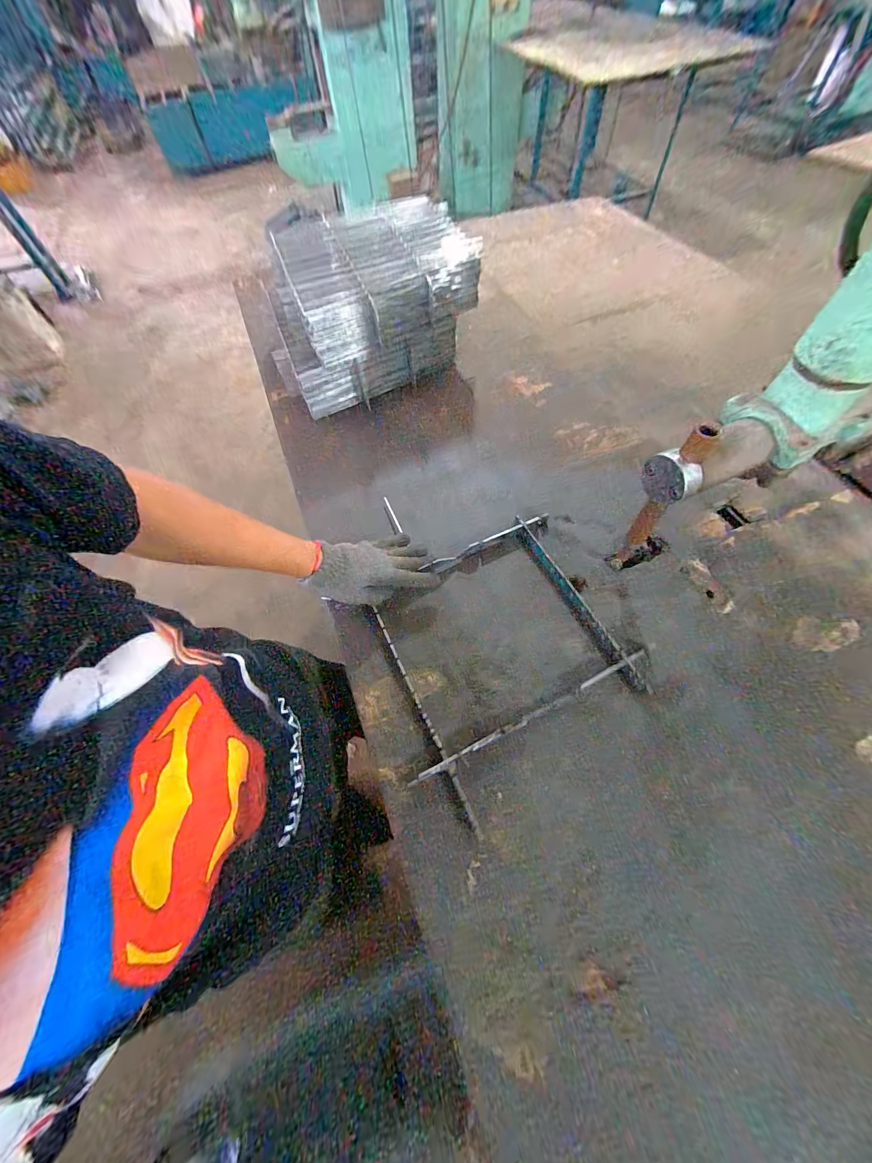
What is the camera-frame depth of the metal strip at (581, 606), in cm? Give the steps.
Edge pixels: (516, 524), (642, 692)
Physical span parallel to the image plane ~ 31.5 cm
Apparent span = sqrt((642 - 516)**2 + (692 - 524)**2) = 210 px
Focal length ~ 380 px
Distance from the camera = focal length * physical span / apparent span = 380 * 31.5 / 210 = 57.0 cm
